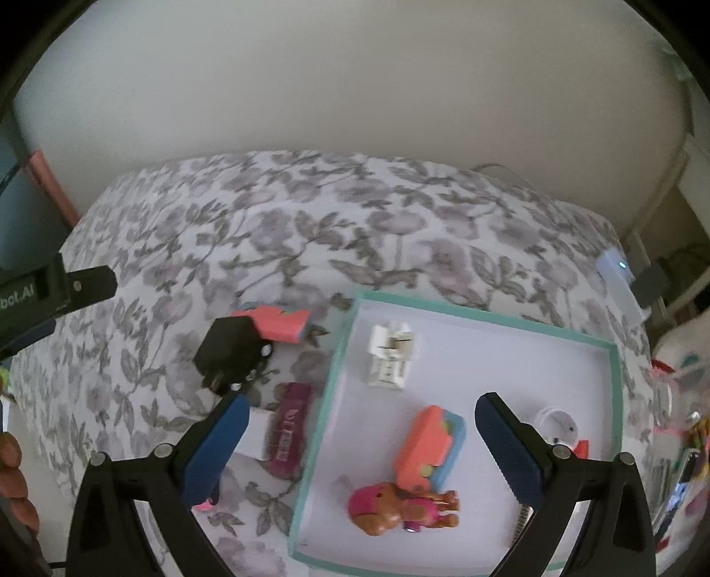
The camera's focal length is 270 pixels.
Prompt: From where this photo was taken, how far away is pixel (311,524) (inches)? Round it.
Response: 7

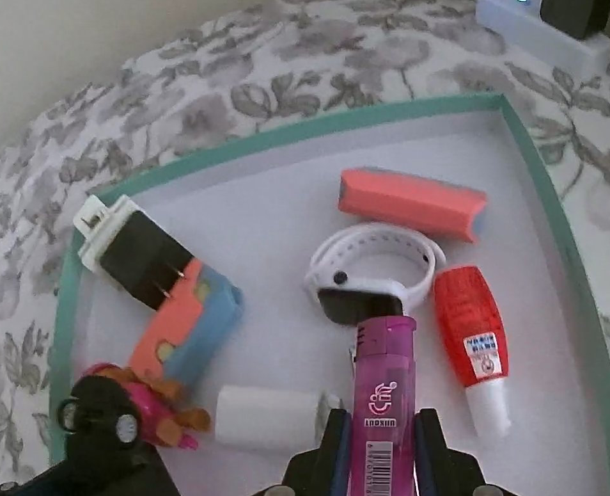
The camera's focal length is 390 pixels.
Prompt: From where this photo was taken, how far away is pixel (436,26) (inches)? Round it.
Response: 12

